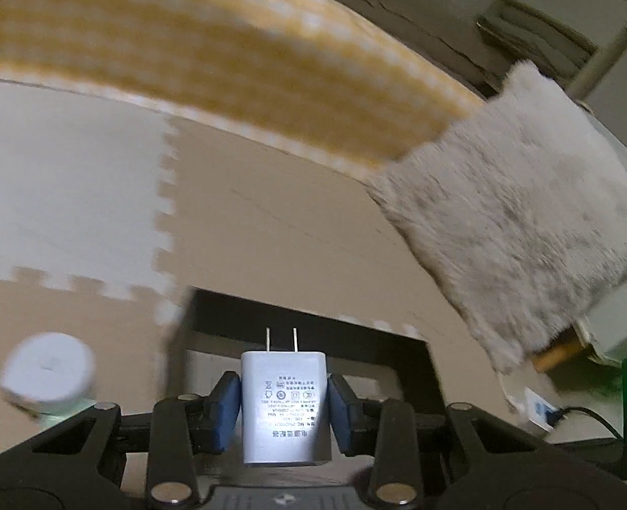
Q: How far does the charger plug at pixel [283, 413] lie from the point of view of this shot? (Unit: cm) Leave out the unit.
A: 12.9
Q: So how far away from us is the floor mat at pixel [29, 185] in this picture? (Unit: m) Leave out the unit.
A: 0.267
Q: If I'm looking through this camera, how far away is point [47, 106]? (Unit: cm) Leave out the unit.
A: 34.4
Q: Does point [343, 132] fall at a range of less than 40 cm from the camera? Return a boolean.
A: false
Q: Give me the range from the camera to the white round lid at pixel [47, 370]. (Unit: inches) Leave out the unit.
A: 6.7
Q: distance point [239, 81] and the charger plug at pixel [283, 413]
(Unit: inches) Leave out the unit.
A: 16.8
